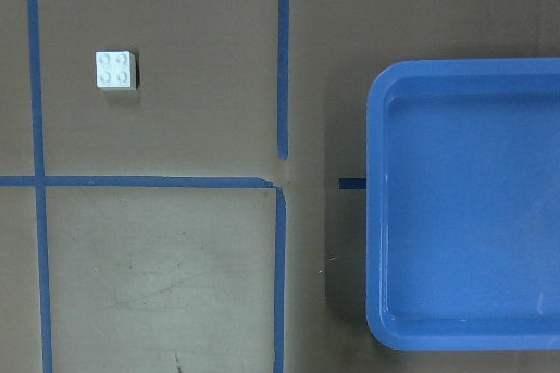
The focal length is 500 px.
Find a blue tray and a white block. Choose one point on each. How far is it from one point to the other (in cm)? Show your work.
Blue tray: pixel (486, 159), depth ≈ 48.4 cm
White block: pixel (116, 66), depth ≈ 46.9 cm
Gap in the image plane ≈ 36.0 cm
Depth gap = 48.4 − 46.9 = 1.5 cm
Total distance = √(gap in the image plane² + depth gap²) = √(36.0² + 1.5²) = 36.0 cm
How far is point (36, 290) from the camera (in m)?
0.517
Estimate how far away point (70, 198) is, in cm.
50.4
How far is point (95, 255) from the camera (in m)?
0.510
